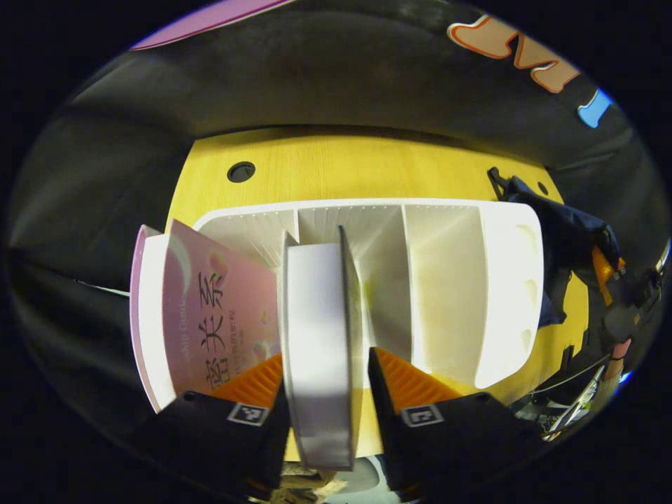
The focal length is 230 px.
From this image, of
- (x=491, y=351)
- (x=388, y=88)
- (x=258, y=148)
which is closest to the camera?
(x=491, y=351)

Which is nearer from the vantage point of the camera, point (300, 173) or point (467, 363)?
point (467, 363)

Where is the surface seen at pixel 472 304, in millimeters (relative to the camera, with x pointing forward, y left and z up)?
(193, -140, -60)

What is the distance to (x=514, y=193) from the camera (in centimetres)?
38.8

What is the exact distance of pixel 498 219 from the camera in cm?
19.5

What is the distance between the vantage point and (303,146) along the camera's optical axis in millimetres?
373

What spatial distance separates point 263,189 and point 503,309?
1.247 feet

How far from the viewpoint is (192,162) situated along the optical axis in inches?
13.67

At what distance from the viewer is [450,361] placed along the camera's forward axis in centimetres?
21.9

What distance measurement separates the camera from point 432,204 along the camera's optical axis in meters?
0.19

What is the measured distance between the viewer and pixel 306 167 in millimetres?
360

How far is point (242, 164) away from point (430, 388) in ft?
1.41

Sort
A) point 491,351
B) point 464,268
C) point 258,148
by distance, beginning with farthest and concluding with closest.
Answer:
point 258,148, point 464,268, point 491,351

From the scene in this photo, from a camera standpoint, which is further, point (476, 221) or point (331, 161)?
point (331, 161)

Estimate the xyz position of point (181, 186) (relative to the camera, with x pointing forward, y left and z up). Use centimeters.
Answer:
(33.0, 28.9, 14.0)

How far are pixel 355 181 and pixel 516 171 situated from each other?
0.51 meters

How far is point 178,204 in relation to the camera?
320 mm

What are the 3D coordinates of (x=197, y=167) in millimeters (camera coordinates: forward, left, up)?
(343, 268, 186)

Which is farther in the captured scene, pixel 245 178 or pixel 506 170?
pixel 506 170

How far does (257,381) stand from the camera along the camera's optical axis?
0.292 feet

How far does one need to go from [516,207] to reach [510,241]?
5.2cm

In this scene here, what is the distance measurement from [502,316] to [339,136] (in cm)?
42.9

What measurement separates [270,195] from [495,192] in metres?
0.48
